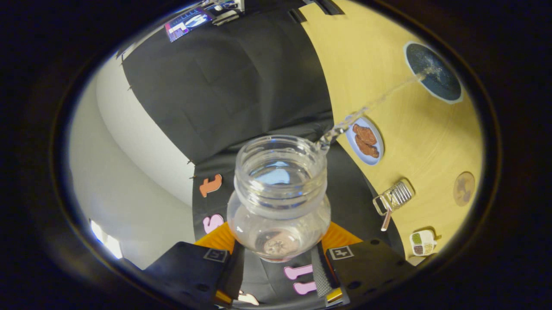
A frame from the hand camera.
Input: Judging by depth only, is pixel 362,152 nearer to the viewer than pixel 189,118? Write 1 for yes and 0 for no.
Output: 1
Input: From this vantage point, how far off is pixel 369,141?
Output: Roughly 0.411m
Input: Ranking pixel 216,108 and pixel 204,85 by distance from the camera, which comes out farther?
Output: Pixel 216,108
